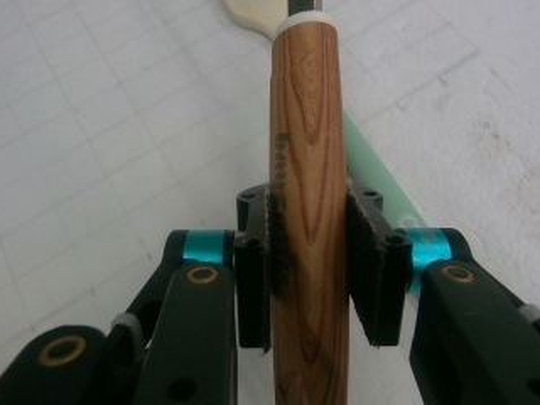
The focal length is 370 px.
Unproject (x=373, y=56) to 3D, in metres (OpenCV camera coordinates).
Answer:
(0.047, -0.066, 0.165)

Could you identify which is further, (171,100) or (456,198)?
(171,100)

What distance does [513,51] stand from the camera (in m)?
0.162

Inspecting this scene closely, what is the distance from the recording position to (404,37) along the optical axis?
16.7 cm

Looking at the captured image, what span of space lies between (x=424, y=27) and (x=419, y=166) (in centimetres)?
7.1

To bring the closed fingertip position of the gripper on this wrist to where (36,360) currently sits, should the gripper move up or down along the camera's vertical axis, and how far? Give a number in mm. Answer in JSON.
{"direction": "down", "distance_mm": 16}

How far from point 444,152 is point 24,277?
171mm

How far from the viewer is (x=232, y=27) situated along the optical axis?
0.570 ft

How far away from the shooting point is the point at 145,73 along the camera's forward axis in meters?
0.167

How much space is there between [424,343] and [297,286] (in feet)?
0.089

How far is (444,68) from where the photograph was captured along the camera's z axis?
16.1 centimetres

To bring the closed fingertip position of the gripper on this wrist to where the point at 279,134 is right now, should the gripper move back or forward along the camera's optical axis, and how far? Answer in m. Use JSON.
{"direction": "back", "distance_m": 0.024}

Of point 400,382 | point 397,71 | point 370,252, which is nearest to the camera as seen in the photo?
point 370,252

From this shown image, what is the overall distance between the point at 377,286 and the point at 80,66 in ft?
0.551

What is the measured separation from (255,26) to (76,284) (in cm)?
13.3

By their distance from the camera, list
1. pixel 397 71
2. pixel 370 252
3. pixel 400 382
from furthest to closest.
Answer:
1. pixel 397 71
2. pixel 400 382
3. pixel 370 252

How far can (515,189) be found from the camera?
0.462 ft

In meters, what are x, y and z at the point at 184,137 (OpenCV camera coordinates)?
(-0.036, -0.028, 0.155)

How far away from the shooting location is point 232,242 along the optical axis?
77 millimetres

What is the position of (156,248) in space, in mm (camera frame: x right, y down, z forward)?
(-43, 18, 139)

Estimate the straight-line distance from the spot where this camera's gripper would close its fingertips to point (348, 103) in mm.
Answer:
70

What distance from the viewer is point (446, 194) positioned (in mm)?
141

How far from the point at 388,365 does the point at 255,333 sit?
6.9 centimetres

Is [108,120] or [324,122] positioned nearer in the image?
[324,122]

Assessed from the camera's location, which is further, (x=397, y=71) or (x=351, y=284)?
(x=397, y=71)

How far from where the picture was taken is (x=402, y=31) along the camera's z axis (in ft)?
0.553

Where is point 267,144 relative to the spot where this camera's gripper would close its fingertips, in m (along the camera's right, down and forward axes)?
(-0.010, -0.030, 0.040)
